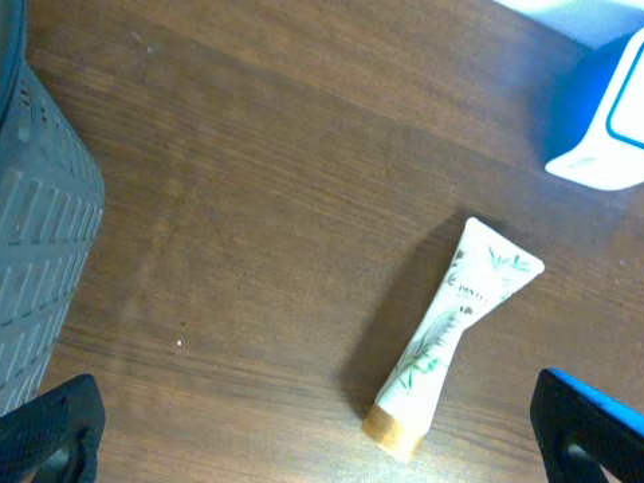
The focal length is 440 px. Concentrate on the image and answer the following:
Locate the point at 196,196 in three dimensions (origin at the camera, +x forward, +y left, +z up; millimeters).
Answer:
(365, 105, 38)

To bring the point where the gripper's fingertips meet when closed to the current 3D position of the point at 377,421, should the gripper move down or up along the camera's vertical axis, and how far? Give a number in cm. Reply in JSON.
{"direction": "down", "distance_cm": 11.6}

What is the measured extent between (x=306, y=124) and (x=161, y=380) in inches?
9.84

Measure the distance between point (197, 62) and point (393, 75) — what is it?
175 mm

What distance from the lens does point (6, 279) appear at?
0.554 ft

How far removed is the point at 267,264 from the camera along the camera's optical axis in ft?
1.235

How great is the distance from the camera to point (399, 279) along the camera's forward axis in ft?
1.315

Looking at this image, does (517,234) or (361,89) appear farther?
(517,234)

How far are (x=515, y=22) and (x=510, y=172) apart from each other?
15.0cm

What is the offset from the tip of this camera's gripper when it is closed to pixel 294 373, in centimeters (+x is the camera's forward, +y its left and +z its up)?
(28.4, 2.3, -8.1)

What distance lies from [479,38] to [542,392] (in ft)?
1.369

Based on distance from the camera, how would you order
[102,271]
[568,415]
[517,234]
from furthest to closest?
1. [517,234]
2. [102,271]
3. [568,415]

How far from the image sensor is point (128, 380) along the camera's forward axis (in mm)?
351

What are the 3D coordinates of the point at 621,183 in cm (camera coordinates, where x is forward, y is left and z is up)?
(41.8, -29.0, 5.6)

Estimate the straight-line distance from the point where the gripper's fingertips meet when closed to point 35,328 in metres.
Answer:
0.208

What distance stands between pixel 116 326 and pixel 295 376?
0.155m

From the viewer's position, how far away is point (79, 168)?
0.238 m

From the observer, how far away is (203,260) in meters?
0.365

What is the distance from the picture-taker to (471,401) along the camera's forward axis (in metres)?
0.414

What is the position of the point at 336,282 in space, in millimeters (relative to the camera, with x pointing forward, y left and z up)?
(389, -12, -36)

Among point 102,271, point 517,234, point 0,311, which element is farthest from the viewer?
point 517,234

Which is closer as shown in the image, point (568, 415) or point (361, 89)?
point (568, 415)

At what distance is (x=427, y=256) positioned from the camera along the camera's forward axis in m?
0.407

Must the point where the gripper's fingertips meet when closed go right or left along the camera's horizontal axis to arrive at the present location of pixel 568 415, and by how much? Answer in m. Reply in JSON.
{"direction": "right", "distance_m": 0.047}

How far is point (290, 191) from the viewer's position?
1.252ft

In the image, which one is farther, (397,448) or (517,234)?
(517,234)

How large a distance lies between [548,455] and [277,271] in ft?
0.994
